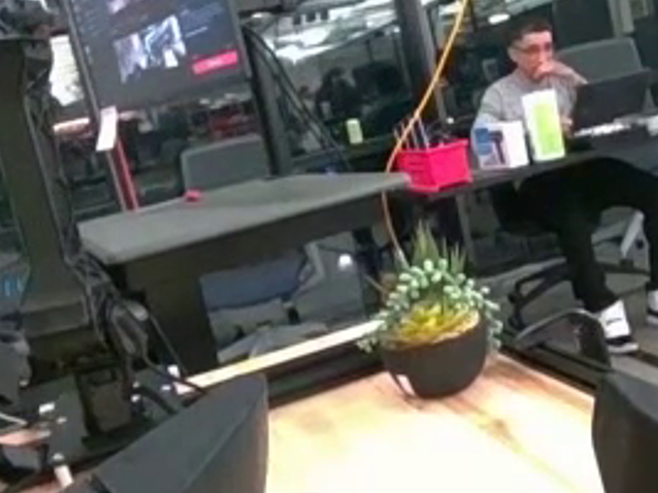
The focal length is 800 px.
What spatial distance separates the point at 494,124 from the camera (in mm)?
2644

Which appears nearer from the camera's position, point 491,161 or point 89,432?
point 89,432

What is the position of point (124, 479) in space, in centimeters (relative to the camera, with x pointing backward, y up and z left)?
(-7.4, -2.1, 1.9)

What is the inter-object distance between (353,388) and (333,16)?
3441mm

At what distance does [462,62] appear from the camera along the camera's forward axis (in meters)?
4.13

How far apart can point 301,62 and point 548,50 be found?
4.946 ft

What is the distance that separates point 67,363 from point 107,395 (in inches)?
1.80

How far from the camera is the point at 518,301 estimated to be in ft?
11.89

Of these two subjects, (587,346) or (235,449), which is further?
(587,346)

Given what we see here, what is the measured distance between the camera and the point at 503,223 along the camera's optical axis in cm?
327.0

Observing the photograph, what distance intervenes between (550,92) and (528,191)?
0.58 meters

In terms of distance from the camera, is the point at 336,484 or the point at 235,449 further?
the point at 336,484

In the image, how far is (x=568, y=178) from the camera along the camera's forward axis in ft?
9.95

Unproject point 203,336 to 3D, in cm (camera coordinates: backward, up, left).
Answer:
(-110.6, -12.4, 17.1)

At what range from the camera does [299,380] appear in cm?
80.6

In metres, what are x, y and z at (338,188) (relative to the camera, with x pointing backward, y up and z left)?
(-1.261, 0.090, -0.018)

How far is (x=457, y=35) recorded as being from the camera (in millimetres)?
4022

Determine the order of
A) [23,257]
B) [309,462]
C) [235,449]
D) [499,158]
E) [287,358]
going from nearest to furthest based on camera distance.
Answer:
[235,449] → [309,462] → [23,257] → [287,358] → [499,158]

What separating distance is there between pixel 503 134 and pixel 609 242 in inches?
56.34

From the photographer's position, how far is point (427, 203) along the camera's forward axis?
2555mm

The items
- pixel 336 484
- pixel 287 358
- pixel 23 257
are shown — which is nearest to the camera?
pixel 336 484

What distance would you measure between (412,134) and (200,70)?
1.66 m

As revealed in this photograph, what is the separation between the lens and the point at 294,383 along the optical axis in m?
0.80
